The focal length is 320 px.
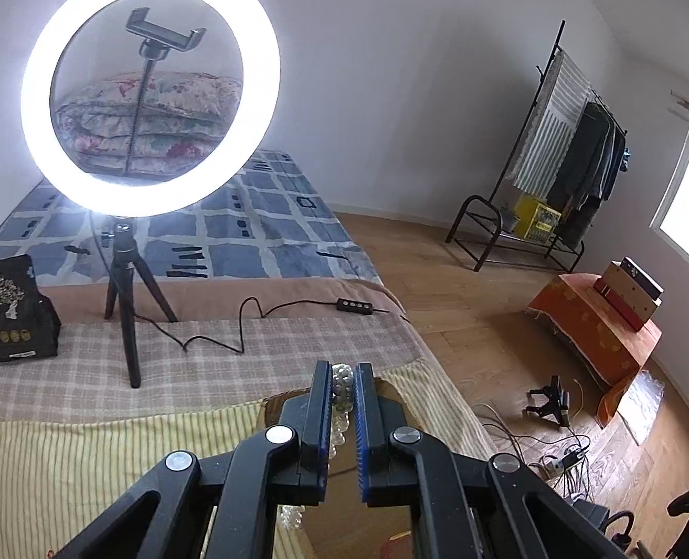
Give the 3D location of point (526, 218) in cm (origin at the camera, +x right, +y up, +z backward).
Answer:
(120.9, 41.0, -188.3)

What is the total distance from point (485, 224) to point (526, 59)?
1.246m

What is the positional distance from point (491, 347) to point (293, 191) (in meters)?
0.992

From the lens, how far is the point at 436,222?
2.176 metres

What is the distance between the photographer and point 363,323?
579 mm

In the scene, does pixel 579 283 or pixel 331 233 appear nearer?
pixel 331 233

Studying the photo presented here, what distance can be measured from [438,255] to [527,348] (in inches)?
29.18

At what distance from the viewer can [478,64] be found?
1.501 metres

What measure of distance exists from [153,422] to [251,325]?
0.734 ft

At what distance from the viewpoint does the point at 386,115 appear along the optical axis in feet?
5.152

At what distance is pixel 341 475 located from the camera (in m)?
0.328

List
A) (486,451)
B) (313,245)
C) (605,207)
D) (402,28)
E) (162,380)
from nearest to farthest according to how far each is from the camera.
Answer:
1. (162,380)
2. (486,451)
3. (313,245)
4. (402,28)
5. (605,207)

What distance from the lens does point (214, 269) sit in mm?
601

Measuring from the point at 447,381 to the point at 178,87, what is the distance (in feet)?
3.449

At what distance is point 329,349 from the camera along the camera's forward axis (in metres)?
0.502

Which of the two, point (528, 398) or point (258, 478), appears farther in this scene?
point (528, 398)

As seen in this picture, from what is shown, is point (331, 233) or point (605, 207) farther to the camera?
point (605, 207)

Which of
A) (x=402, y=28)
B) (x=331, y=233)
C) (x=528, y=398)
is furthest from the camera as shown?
(x=402, y=28)

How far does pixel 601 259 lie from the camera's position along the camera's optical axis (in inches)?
89.40

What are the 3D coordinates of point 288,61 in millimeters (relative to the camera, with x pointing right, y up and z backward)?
(-252, 1007, -1230)

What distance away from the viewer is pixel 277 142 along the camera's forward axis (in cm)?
147.4

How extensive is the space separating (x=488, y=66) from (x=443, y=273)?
4.379 ft

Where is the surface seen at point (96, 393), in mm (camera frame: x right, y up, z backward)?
(-312, -140, -299)
